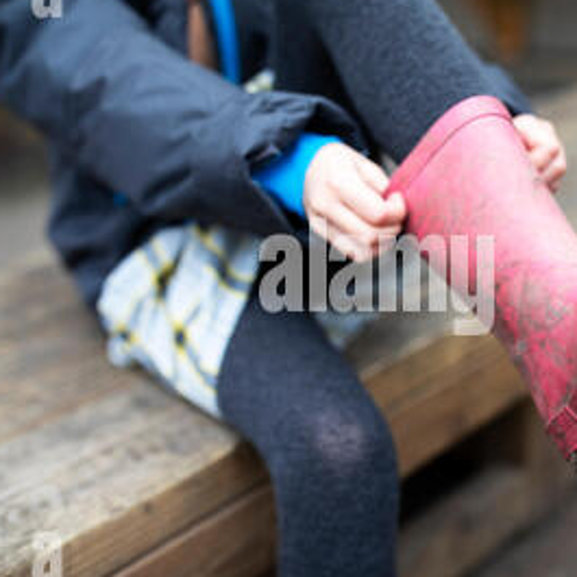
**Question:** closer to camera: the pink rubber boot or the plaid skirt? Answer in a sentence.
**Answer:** The closer one is the pink rubber boot.

